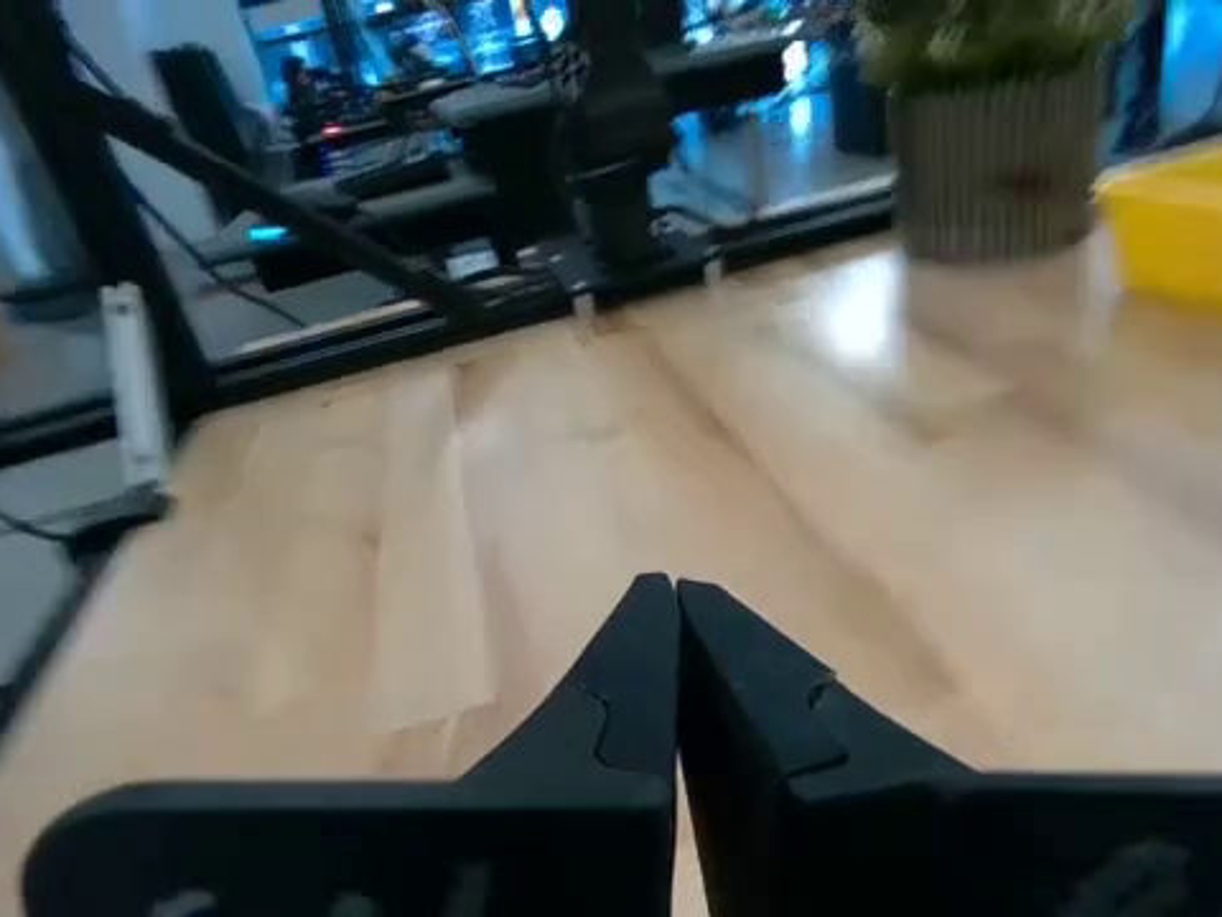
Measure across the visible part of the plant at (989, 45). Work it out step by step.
Physical size: about 14.0 cm
Edges: (864, 45), (1103, 45)
Size in pixels = 1103 - 864 = 239 px
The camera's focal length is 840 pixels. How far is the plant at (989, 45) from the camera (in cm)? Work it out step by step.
Depth = focal length * physical size / size in pixels = 840 * 14.0 / 239 = 49.2 cm
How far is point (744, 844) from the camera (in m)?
0.072
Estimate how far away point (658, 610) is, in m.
0.093
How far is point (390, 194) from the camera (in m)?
1.007
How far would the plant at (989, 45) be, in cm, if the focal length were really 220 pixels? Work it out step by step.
Depth = focal length * physical size / size in pixels = 220 * 14.0 / 239 = 12.9 cm
